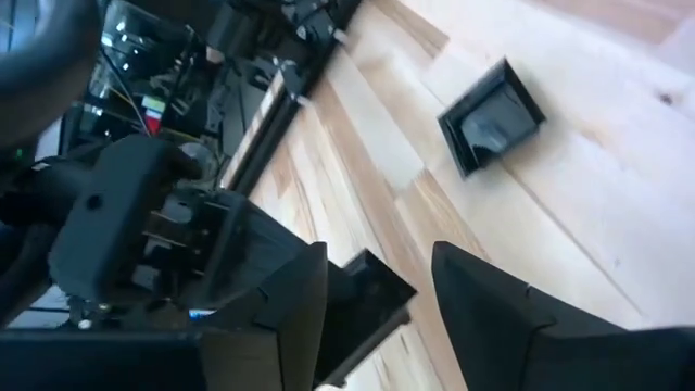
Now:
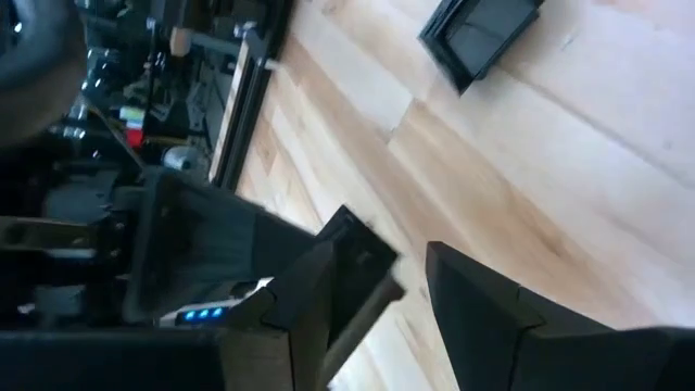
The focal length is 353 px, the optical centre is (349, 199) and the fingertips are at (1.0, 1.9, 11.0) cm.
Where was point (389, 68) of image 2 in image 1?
[407, 135]
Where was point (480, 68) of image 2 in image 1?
[484, 160]
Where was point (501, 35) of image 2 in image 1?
[505, 137]
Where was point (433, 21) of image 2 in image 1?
[453, 107]
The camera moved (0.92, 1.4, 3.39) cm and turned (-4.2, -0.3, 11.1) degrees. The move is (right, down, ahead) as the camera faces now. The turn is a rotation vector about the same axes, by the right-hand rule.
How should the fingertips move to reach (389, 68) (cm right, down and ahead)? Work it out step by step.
Same point in image 1: (407, 135)
Lens distortion: small
Without the rotation = (407, 135) rotated by (4.2, 0.3, -11.1) degrees = (394, 98)
Disparity in y = 98 − 68 = 30 px
Pixels from centre = 98 − 199 = -101 px
Depth = (focal length × move down − pixels from centre × move ahead) ÷ disparity = (353 × 1.4 − (-101) × 3.39) ÷ 30 = (494.2 − (-342.39)) ÷ 30 = 836.59 ÷ 30 = 27.9 cm
Right of the camera = (x − centre x) × depth ÷ focal length = (389 − 349) × 27.9 ÷ 353 = 3.2 cm
Down from the camera = (y − centre y) × depth ÷ focal length = (68 − 199) × 27.9 ÷ 353 = -10.4 cm
Offset = (right, down, depth) − fingertips = (3.2, -10.4, 27.9) − (1.0, 1.9, 11.0) = (2.2, -12.3, 16.9) cm
Is that point where the fingertips would close? no
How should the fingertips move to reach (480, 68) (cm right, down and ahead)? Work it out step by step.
Same point in image 1: (484, 160)
Lens distortion: small
Without the rotation = (484, 160) rotated by (4.2, 0.3, -11.1) degrees = (475, 108)
Disparity in y = 108 − 68 = 40 px
Pixels from centre = 108 − 199 = -91 px
Depth = (focal length × move down − pixels from centre × move ahead) ÷ disparity = (353 × 1.4 − (-91) × 3.39) ÷ 40 = (494.2 − (-308.49)) ÷ 40 = 802.69 ÷ 40 = 20.1 cm
Right of the camera = (x − centre x) × depth ÷ focal length = (480 − 349) × 20.1 ÷ 353 = 7.5 cm
Down from the camera = (y − centre y) × depth ÷ focal length = (68 − 199) × 20.1 ÷ 353 = -7.5 cm
Offset = (right, down, depth) − fingertips = (7.5, -7.5, 20.1) − (1.0, 1.9, 11.0) = (6.5, -9.4, 9.1) cm
Is that point where the fingertips would close? no
